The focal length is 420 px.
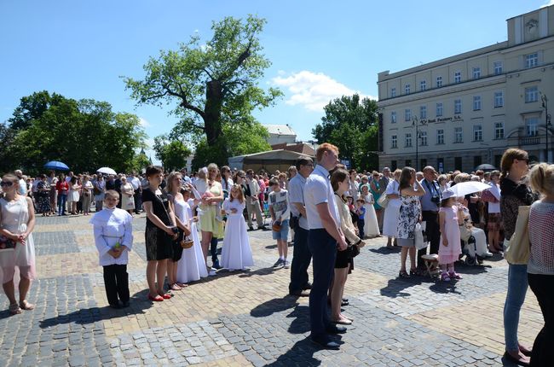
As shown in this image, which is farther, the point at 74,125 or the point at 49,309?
the point at 74,125

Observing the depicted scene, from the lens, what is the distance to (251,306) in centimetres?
597

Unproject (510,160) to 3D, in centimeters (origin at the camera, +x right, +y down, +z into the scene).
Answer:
(258, -25, 459)

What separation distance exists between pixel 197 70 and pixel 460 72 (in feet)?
125

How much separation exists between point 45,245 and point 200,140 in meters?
28.9

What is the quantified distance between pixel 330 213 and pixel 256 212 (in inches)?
429

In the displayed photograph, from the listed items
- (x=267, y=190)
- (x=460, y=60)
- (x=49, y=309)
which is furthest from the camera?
(x=460, y=60)

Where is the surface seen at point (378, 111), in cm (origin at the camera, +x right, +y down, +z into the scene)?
(1685, -1192, 6881)

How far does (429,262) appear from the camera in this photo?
24.4ft

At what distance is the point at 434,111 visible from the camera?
60.3 m

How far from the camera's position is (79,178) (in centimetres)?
2288

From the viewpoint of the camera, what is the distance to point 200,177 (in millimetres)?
8805

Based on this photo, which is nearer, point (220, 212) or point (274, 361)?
point (274, 361)

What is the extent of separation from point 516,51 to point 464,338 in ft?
179

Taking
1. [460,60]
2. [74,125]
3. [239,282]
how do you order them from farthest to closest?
1. [460,60]
2. [74,125]
3. [239,282]

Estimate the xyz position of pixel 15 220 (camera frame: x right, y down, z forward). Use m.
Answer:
(-3.67, 0.52, 5.85)

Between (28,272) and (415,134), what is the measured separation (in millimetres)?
62137

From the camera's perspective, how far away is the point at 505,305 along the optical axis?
4.18 m

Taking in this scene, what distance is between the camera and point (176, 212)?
274 inches

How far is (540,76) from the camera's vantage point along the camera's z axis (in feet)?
152

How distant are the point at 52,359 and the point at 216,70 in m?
35.9

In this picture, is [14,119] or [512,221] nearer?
[512,221]

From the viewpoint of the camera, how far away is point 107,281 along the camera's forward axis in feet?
19.6
